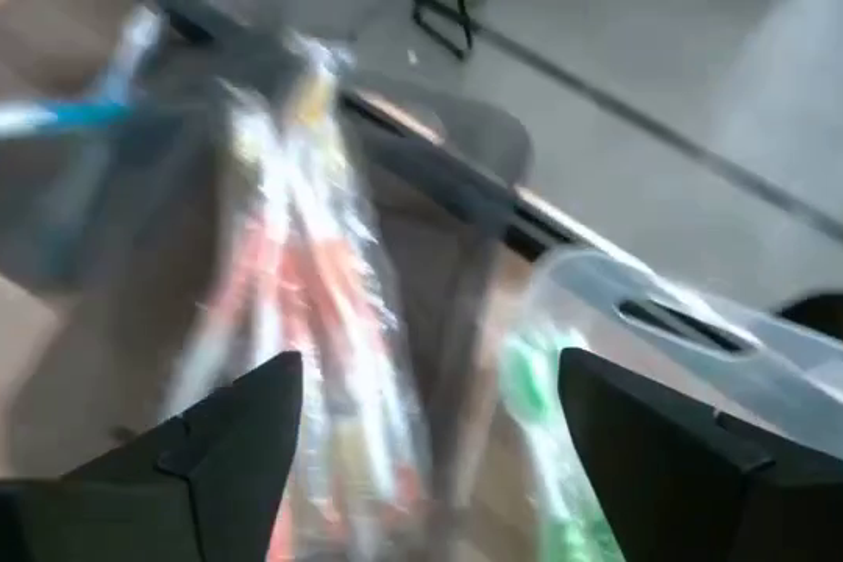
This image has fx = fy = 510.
If I want to set a napkin beside the wrapper located at (x=300, y=297) on the side away from the green brush located at (x=575, y=533), which side of the wrapper located at (x=300, y=297) is that in the image, left or right?
[A] left
[B] right
A

If the green brush located at (x=575, y=533) were pushed directly toward the centre of the photo, which way would it move in the image, left or right?
[A] left
[B] right
A

